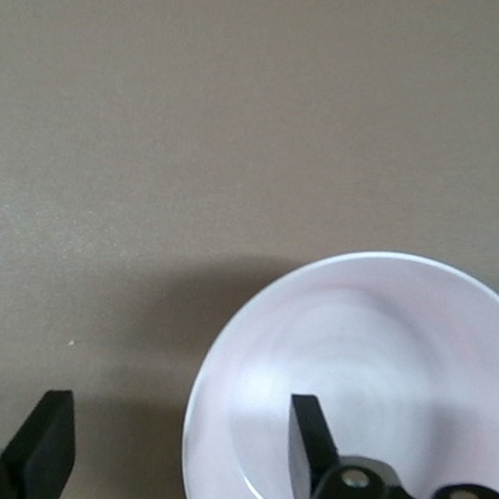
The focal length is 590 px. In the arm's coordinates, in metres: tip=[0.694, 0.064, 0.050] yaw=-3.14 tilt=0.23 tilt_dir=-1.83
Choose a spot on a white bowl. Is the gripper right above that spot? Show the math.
White bowl: pixel (434, 382)
Where the gripper would land: (181, 432)
Offset right in the image ~ 0.089 m
Offset up in the image ~ 0.010 m
Image right, in the arm's axes = (cos(yaw), sin(yaw)) = (cos(-3.14), sin(-3.14)) = (-1.000, -0.002)
Image up, in the arm's axes = (-sin(yaw), cos(yaw)) = (0.002, -1.000)
Move = offset right * image right + offset up * image up = 0.089 * (-1.000, -0.002) + 0.010 * (0.002, -1.000) = (-0.089, -0.010) m
Goal = tip + move = (0.694, 0.064) + (-0.089, -0.010) = (0.605, 0.054) m
Distance to move = sqrt((-0.089)**2 + (-0.010)**2) = 0.090 m
Lined up (within 0.02 m)? 0.090 >= 0.02, so no
